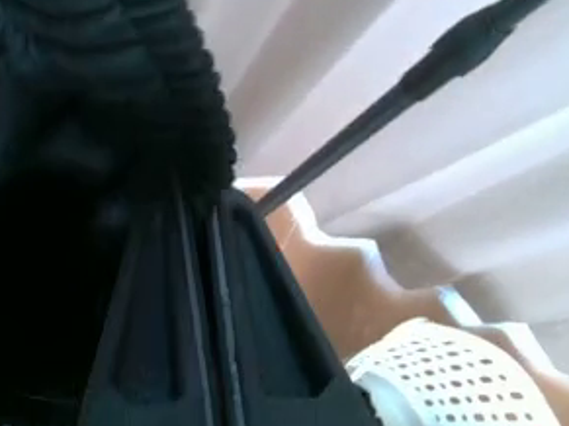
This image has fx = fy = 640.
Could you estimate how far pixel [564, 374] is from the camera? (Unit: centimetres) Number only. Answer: 145.8
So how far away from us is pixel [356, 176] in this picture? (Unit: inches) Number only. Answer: 47.2
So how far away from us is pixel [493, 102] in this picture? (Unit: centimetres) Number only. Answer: 92.1
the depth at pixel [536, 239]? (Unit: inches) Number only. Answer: 44.9
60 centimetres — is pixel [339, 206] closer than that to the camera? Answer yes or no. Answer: no
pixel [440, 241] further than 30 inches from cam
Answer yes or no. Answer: yes
